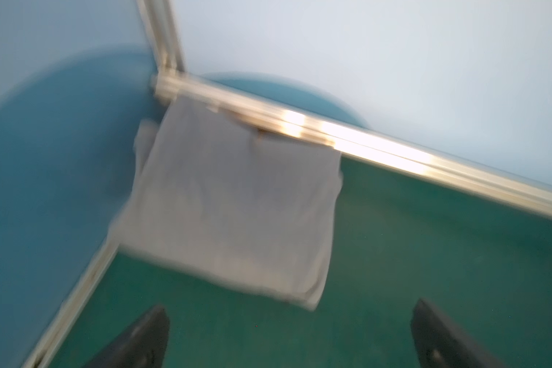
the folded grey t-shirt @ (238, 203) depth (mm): 313
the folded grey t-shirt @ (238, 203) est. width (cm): 25.9
